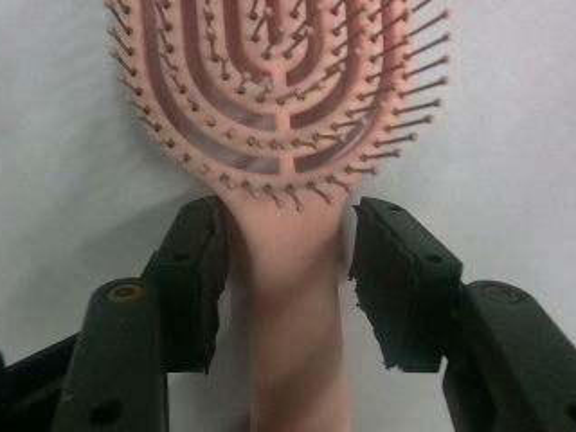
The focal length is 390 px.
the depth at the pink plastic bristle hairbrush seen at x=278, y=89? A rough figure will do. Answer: 0.08 m
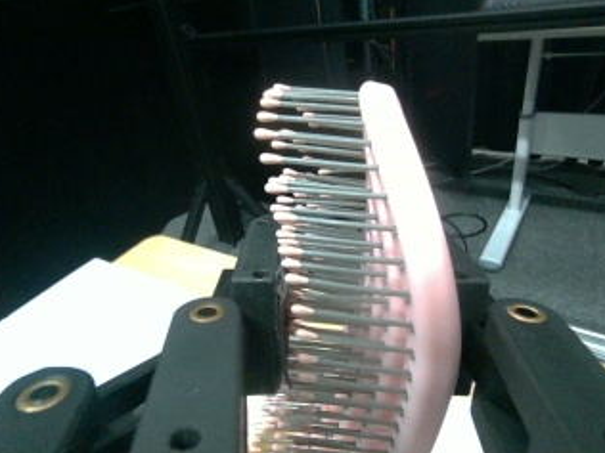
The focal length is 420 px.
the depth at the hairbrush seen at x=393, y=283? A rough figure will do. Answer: 0.07 m
